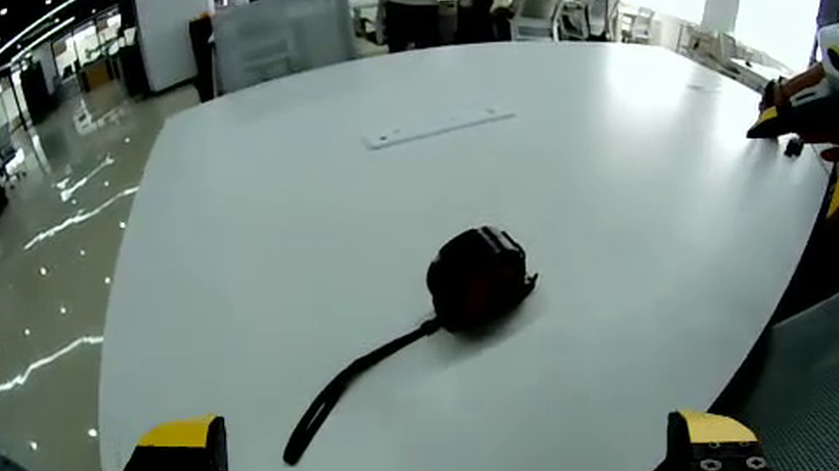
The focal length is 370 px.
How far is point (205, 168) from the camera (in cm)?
53.4
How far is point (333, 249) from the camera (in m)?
0.402
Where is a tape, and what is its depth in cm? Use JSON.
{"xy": [479, 279], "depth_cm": 29.6}
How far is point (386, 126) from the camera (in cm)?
63.5
